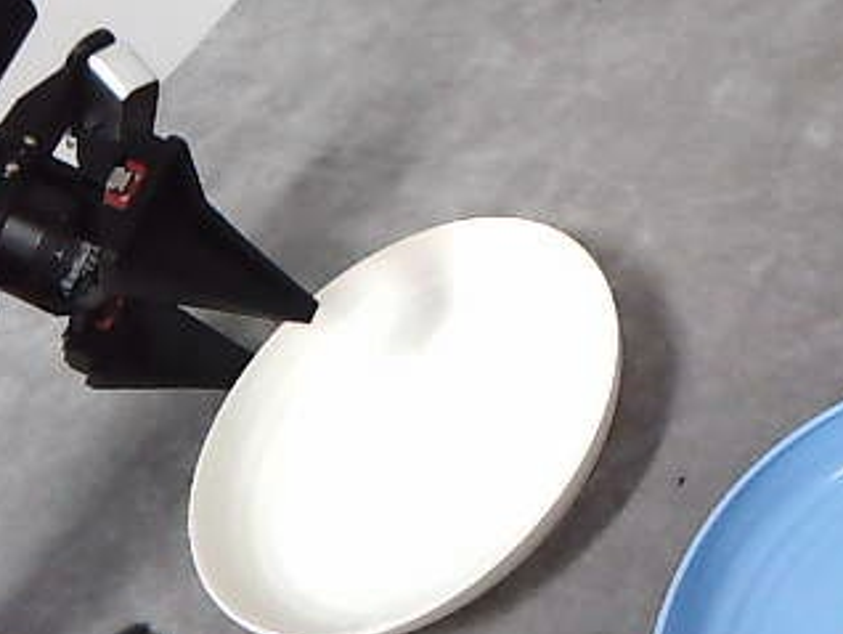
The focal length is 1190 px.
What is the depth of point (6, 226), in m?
0.42
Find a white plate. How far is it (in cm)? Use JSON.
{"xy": [401, 441], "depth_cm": 49.7}
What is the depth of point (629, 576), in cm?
40.8
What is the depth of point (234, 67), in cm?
77.8
